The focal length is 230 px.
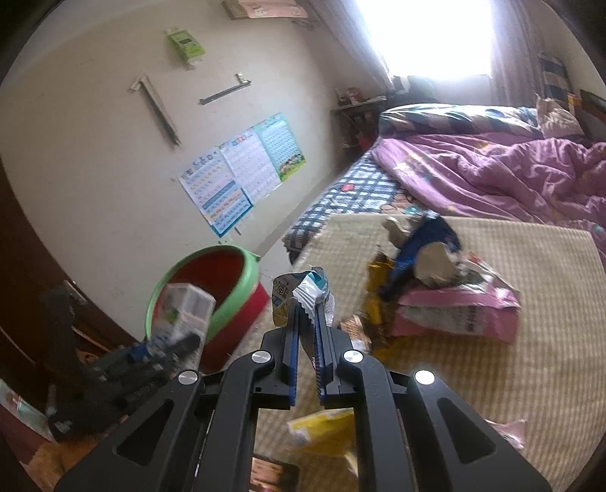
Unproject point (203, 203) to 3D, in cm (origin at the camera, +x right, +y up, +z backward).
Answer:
(-70.1, 36.1, -149.9)

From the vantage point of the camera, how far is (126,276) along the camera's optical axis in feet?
3.762

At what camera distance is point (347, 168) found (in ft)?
8.771

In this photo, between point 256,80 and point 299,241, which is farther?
point 256,80

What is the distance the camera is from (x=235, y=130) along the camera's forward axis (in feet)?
5.129

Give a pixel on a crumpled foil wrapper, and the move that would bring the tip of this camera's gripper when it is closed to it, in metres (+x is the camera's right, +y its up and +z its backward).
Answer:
(307,295), offset (0.001, 0.015, 0.005)

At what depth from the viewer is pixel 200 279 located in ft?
1.523

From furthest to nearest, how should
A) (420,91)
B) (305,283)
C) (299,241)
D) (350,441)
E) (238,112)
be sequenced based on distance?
1. (420,91)
2. (238,112)
3. (299,241)
4. (350,441)
5. (305,283)

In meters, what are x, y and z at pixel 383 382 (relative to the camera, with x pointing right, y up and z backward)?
(0.026, -0.041, -0.063)

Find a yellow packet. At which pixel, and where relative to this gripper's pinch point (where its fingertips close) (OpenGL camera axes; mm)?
[326, 432], offset (17, -106, -19)

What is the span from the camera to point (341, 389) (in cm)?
6.7

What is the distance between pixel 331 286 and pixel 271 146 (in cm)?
184.3

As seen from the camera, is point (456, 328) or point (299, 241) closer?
point (456, 328)

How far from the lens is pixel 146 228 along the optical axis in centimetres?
121.6

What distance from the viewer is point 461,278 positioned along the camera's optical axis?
0.175 metres

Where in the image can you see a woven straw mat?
(530, 341)

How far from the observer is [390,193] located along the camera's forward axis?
1.052 meters

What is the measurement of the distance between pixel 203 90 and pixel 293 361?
188.3cm

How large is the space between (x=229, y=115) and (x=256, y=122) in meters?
0.272

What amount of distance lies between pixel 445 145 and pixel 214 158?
5.013 ft
